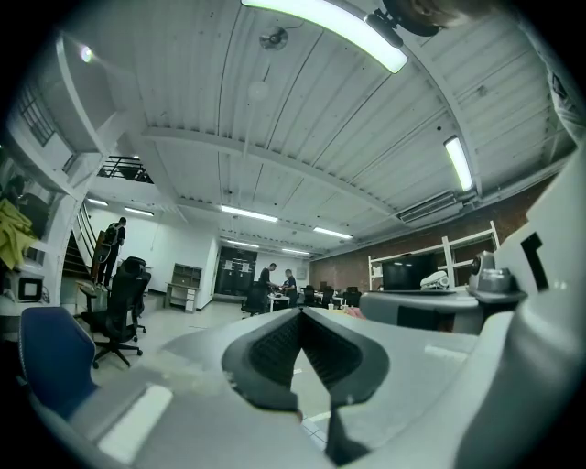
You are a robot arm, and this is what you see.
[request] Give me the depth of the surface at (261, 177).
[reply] 7.6 feet
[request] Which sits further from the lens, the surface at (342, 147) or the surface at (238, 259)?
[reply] the surface at (238, 259)
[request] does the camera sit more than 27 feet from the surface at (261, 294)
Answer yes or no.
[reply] no
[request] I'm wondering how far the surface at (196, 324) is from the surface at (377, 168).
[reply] 14.9 feet
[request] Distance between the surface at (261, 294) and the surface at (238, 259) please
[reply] 7.3 feet
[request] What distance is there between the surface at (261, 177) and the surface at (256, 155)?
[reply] 2.1 feet
